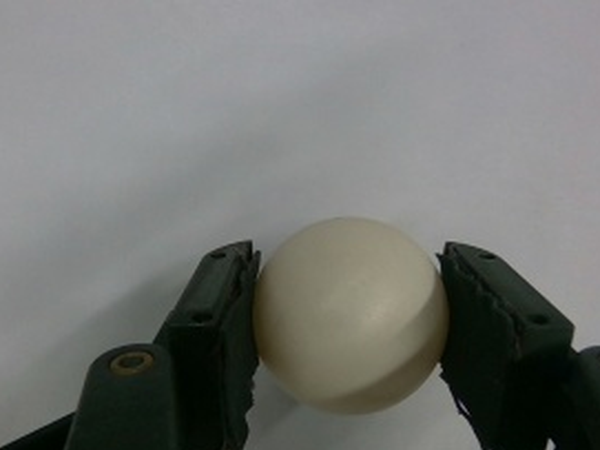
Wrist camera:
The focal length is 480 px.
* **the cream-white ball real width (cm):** 3.3
